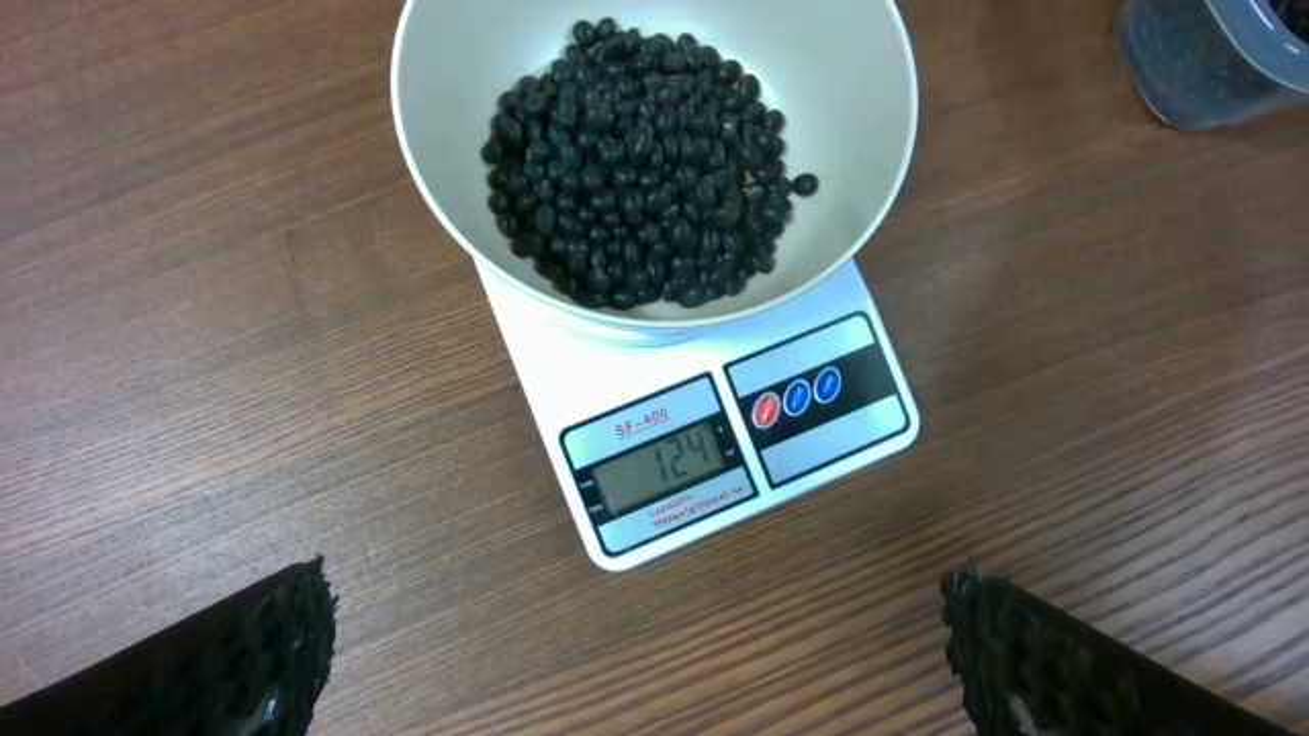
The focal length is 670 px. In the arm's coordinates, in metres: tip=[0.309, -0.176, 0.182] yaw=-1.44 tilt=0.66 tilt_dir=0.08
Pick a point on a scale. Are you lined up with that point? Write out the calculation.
Scale: pixel (710, 420)
Going straight down, the gripper lands at: (634, 542)
Offset right in the picture ≈ 0.030 m
Offset up in the picture ≈ 0.050 m
Picture right, in the arm's axes = (cos(yaw), sin(yaw)) = (cos(-1.44), sin(-1.44)) = (0.130, -0.991)
Picture up, in the arm's axes = (-sin(yaw), cos(yaw)) = (0.991, 0.130)
Move = offset right · picture right + offset up · picture up = 0.030 · (0.130, -0.991) + 0.050 · (0.991, 0.130) = (0.053, -0.023) m
Target = tip + move = (0.309, -0.176) + (0.053, -0.023) = (0.362, -0.199) m
Length of the move = √(0.053² + (-0.023)²) = 0.058 m
Lined up (within 0.02 m)? 0.058 ≥ 0.02, so no
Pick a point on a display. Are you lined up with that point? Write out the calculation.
Display: pixel (669, 463)
Going straight down, the gripper lands at: (634, 542)
Offset right in the picture ≈ 0.013 m
Offset up in the picture ≈ 0.033 m
Picture right, in the arm's axes = (cos(yaw), sin(yaw)) = (cos(-1.44), sin(-1.44)) = (0.130, -0.991)
Picture up, in the arm's axes = (-sin(yaw), cos(yaw)) = (0.991, 0.130)
Move = offset right · picture right + offset up · picture up = 0.013 · (0.130, -0.991) + 0.033 · (0.991, 0.130) = (0.034, -0.009) m
Target = tip + move = (0.309, -0.176) + (0.034, -0.009) = (0.343, -0.185) m
Length of the move = √(0.034² + (-0.009)²) = 0.035 m
Lined up (within 0.02 m)? 0.035 ≥ 0.02, so no
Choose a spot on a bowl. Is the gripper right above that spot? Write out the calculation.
Bowl: pixel (825, 50)
Going straight down, the gripper lands at: (634, 542)
Offset right in the picture ≈ 0.067 m
Offset up in the picture ≈ 0.185 m
Picture right, in the arm's axes = (cos(yaw), sin(yaw)) = (cos(-1.44), sin(-1.44)) = (0.130, -0.991)
Picture up, in the arm's axes = (-sin(yaw), cos(yaw)) = (0.991, 0.130)
Move = offset right · picture right + offset up · picture up = 0.067 · (0.130, -0.991) + 0.185 · (0.991, 0.130) = (0.192, -0.042) m
Target = tip + move = (0.309, -0.176) + (0.192, -0.042) = (0.501, -0.218) m
Length of the move = √(0.192² + (-0.042)²) = 0.197 m
Lined up (within 0.02 m)? 0.197 ≥ 0.02, so no
